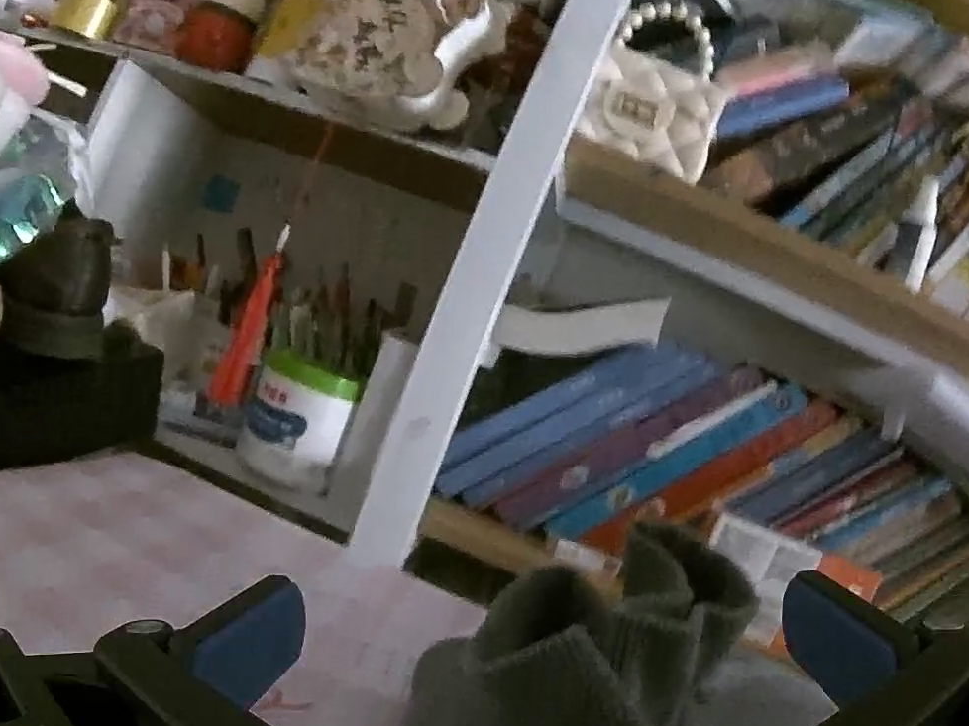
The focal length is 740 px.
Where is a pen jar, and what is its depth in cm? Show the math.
Pixel: (299, 408)
Opposite edges: (274, 481), (316, 365)
Size in pixels = sqrt((316 - 274)^2 + (481 - 365)^2) = 123 px
Actual size: about 9.7 cm
Depth = focal length * actual size / size in pixels = 740 * 9.7 / 123 = 58.4 cm
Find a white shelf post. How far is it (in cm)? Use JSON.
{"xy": [471, 301], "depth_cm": 48.5}
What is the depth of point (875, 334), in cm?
60.6
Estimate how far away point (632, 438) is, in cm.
57.4
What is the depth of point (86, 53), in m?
0.57
